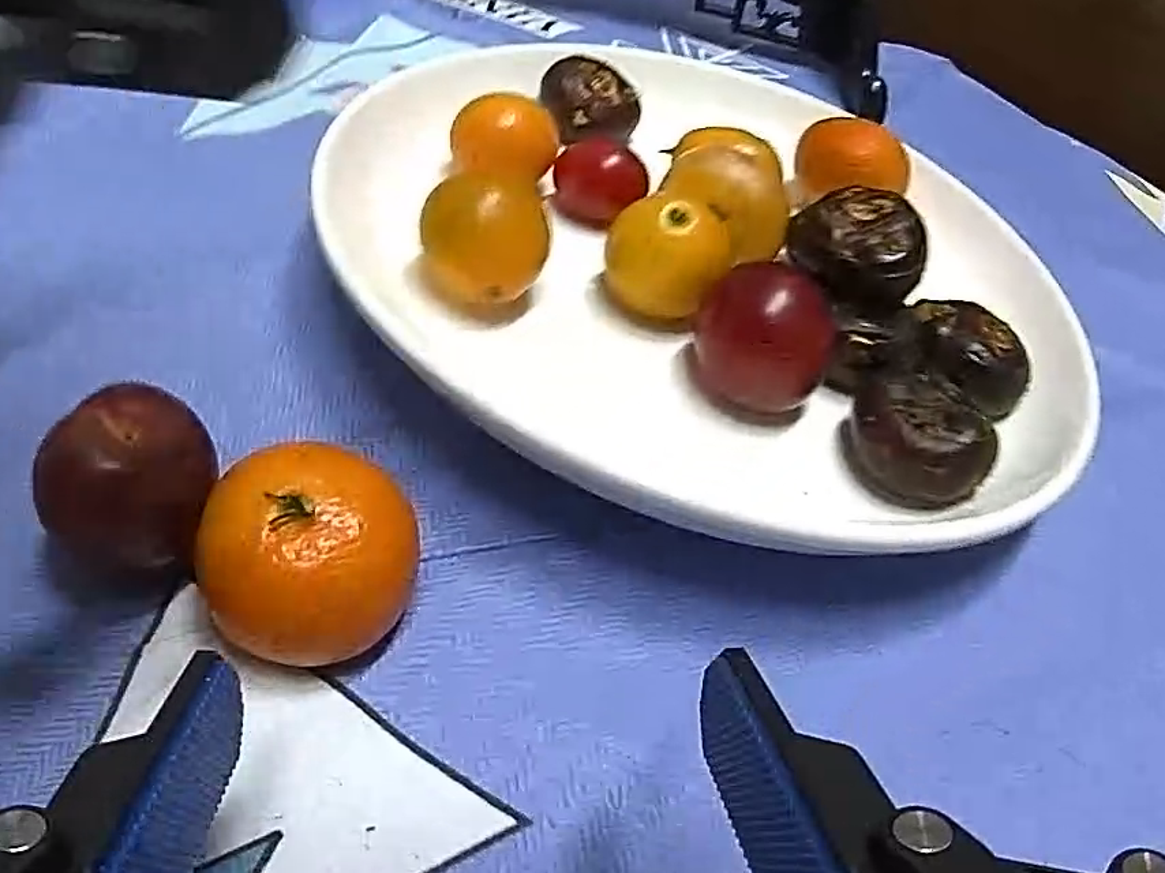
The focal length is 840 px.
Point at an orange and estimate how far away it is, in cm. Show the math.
Pixel: (306, 539)
Edges: (284, 663), (328, 443)
Size in the image = sqrt((328 - 284)^2 + (663 - 443)^2) = 224 px
Actual size ≈ 4.2 cm
Depth = focal length * actual size / size in the image = 840 * 4.2 / 224 = 15.8 cm
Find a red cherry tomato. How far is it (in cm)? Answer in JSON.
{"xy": [760, 323], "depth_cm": 19.9}
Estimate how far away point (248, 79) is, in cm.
10.5
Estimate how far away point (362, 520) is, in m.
0.149
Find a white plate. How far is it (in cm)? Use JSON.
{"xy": [587, 390], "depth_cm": 21.7}
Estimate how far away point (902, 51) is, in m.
0.509
